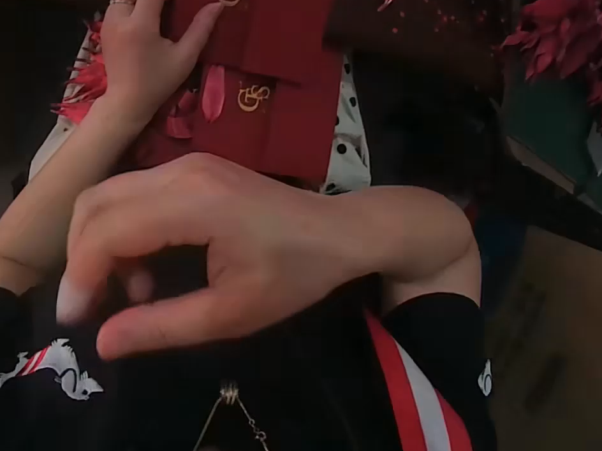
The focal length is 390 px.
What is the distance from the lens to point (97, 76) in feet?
1.128

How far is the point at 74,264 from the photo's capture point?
133mm

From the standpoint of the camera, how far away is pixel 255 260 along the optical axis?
0.482 ft

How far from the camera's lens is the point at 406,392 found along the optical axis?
217 mm

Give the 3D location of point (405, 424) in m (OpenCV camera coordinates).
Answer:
(0.068, 0.113, 0.202)

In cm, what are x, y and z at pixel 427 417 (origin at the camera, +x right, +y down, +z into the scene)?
(8.2, 11.0, 20.3)

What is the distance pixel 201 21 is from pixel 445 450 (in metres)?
0.357

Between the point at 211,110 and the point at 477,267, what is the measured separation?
283 mm

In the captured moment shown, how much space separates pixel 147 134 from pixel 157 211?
23.6 cm

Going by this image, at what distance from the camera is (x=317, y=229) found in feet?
0.536

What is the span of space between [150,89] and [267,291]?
0.231 meters

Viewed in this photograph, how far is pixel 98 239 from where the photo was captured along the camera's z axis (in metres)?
0.130

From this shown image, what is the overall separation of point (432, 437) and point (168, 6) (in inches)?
14.89

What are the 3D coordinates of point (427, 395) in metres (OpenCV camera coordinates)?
(0.082, 0.100, 0.213)

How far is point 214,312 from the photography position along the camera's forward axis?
146mm

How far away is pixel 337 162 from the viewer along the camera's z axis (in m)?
0.425

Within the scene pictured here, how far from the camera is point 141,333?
13.9 cm
